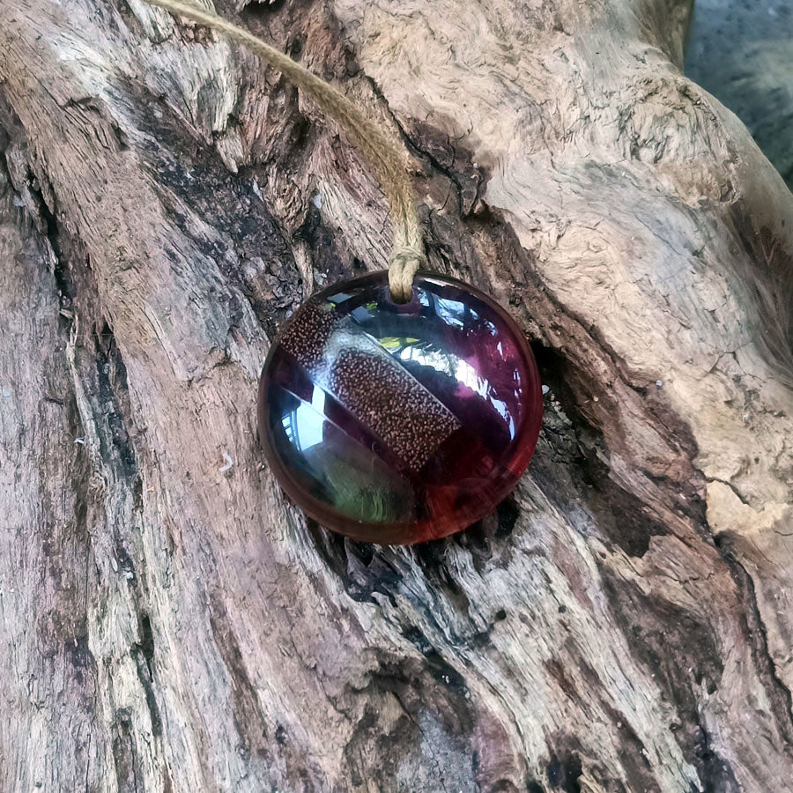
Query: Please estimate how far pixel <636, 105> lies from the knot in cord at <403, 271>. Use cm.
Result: Looks like 4.5 centimeters.
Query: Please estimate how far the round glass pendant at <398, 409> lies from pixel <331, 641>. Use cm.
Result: Looks like 3.5 centimeters.
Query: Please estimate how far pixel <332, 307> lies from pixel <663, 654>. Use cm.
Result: Looks like 6.6 centimeters.
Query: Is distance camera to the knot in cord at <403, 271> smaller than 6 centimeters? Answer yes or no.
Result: No.
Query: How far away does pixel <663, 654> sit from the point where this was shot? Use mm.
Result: I'd say 141 millimeters.
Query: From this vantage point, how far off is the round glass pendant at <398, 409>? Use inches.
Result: Close to 5.5 inches.
